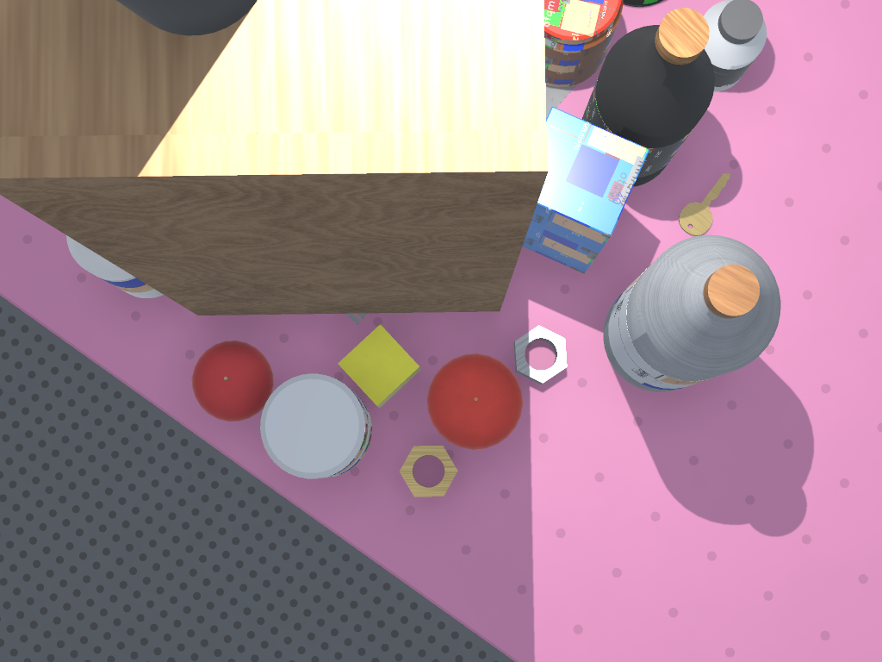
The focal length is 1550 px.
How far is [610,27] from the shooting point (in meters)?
1.108

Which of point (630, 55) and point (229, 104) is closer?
point (229, 104)

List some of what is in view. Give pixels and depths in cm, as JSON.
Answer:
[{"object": "bottle", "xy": [734, 40], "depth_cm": 111.3}, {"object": "key", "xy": [701, 210], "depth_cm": 120.9}]

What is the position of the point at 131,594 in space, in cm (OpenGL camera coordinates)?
(-39.2, -33.3, -196.0)

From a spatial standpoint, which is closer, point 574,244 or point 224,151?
point 224,151

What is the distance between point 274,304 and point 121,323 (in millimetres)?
146

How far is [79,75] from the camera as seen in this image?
638mm

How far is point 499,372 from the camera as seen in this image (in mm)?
1145

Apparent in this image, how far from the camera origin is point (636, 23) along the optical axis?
4.020ft

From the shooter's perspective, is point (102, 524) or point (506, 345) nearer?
point (506, 345)

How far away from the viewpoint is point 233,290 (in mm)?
1043

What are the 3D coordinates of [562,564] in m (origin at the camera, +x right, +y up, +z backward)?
(0.093, -0.179, -1.189)

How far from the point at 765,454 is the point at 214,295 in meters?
0.442

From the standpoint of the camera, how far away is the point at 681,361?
3.161 ft

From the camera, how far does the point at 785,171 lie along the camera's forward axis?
1215 millimetres

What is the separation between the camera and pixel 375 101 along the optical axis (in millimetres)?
637

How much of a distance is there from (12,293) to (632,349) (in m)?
0.490

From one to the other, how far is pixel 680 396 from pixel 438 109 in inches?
24.00
